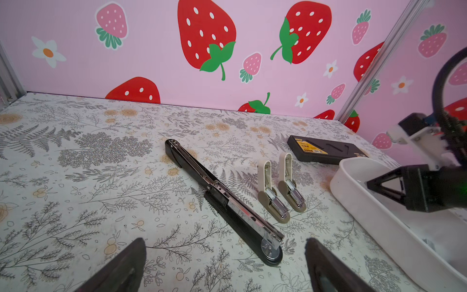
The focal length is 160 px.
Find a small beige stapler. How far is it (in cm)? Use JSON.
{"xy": [270, 201], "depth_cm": 30.1}
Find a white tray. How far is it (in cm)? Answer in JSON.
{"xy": [398, 227], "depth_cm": 27.0}
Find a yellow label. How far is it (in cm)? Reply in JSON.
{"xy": [307, 147], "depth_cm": 46.3}
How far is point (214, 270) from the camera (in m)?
0.21
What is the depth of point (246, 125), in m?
0.54
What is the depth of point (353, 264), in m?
0.26
